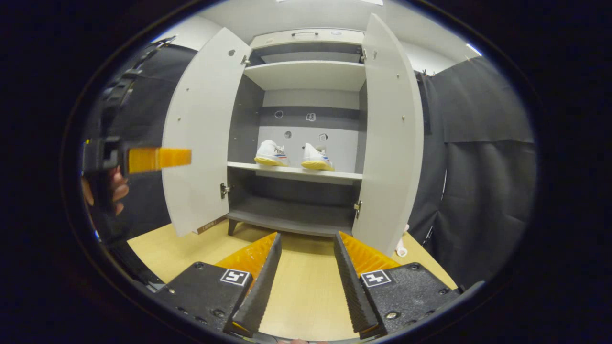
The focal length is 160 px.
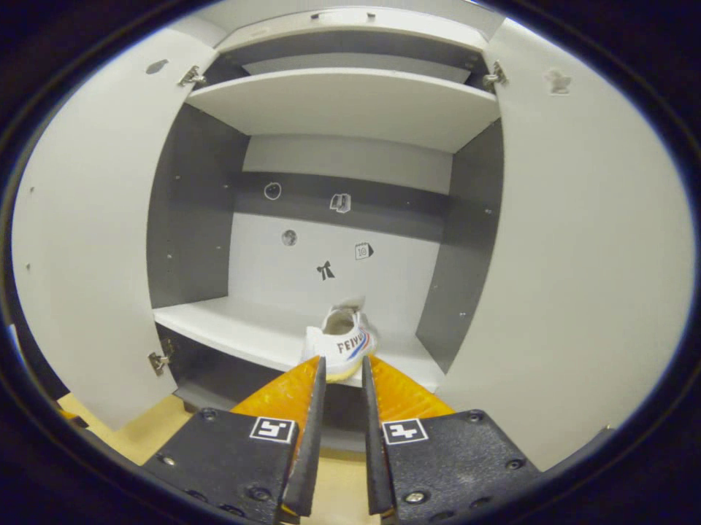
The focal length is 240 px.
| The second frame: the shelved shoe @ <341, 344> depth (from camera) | 24.3 cm. |
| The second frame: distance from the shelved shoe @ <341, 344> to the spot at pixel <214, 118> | 52.1 cm. |
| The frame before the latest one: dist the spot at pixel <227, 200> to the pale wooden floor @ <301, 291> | 43.4 cm. |
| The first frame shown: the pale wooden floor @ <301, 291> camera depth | 29.3 cm. |
